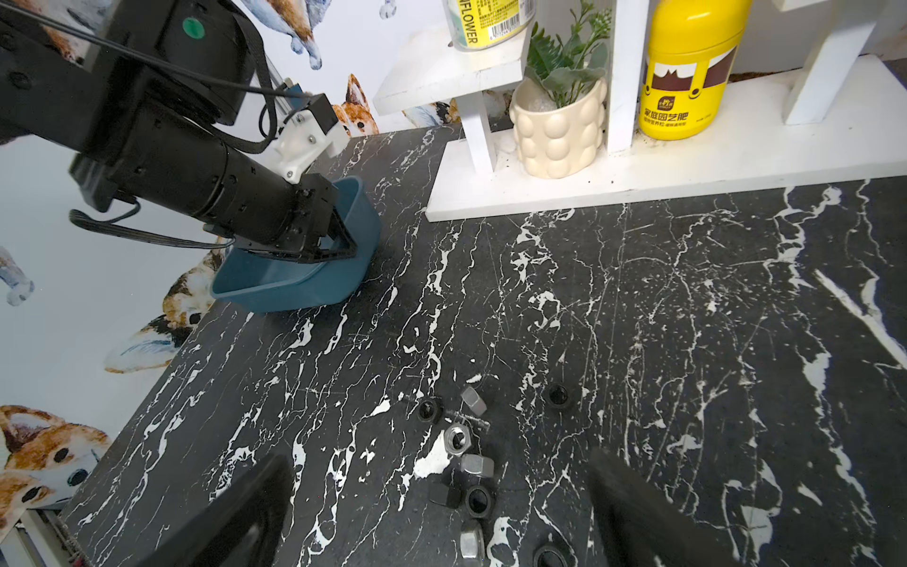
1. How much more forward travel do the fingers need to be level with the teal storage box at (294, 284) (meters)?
Around 0.258 m to go.
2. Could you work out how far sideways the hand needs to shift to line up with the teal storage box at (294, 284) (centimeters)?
Should be 16.8 cm left.
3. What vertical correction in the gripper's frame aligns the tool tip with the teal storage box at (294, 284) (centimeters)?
You'd move 7.0 cm down.
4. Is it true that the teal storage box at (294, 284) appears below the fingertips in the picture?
No.
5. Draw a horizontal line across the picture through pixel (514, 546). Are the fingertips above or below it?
In the picture, the fingertips are above pixel (514, 546).
